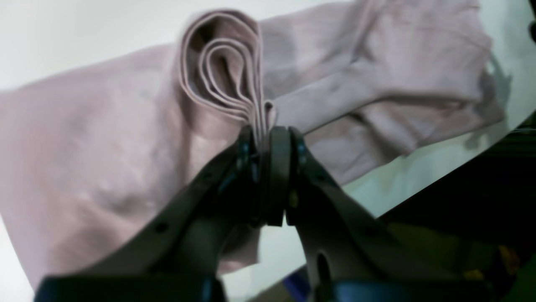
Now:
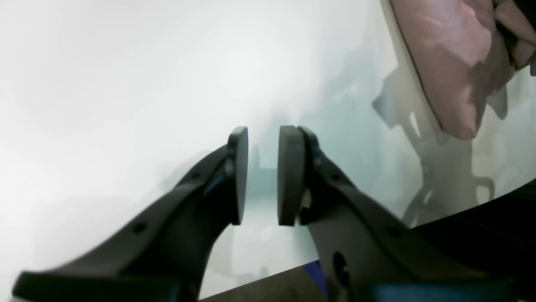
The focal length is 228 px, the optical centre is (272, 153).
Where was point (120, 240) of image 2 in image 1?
on the gripper
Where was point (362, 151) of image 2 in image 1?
hidden
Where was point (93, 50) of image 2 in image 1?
out of view
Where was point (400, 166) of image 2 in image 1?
hidden
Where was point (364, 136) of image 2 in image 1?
hidden
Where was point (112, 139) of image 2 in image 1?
[15, 244]
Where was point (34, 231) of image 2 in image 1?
out of view
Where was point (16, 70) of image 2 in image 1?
out of view
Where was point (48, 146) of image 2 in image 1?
out of view
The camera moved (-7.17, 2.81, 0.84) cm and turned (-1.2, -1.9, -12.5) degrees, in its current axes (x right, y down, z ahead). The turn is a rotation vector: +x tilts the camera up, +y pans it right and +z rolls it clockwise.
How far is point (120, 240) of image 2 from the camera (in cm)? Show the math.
In image 1: it moves with the camera, so can't triangulate
Depth by eye ≈ 5.7 cm
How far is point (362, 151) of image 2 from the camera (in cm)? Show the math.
In image 1: hidden, so can't triangulate
Depth by eye ≈ 19.0 cm
